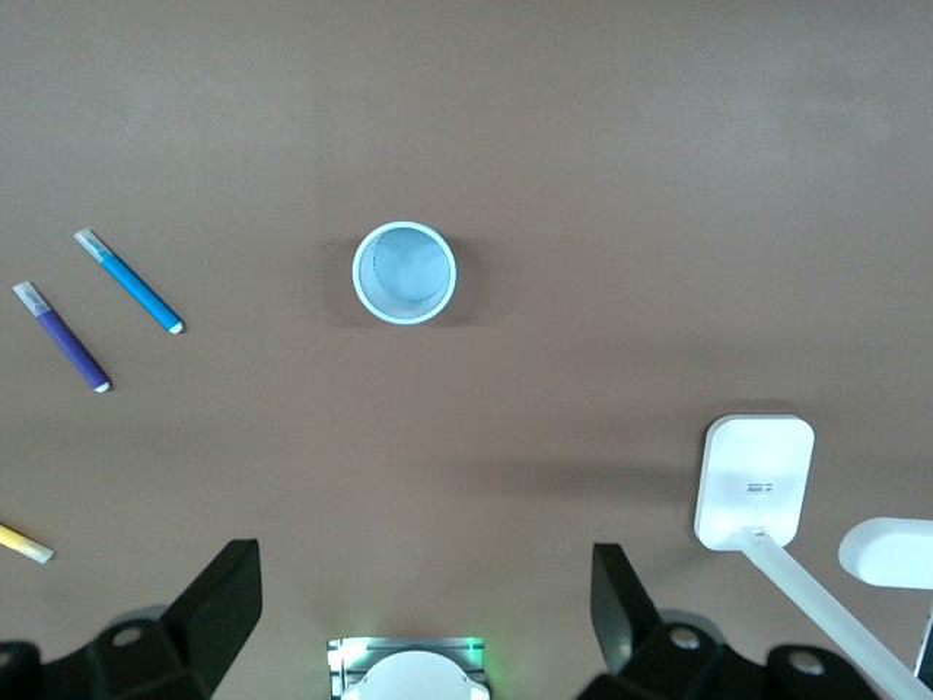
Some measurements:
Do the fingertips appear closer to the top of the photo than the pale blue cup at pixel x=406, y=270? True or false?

false

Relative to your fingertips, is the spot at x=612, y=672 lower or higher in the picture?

lower

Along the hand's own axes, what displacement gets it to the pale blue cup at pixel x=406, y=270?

left by 51 mm / up by 95 mm / forward by 433 mm

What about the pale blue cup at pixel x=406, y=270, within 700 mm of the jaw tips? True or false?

true

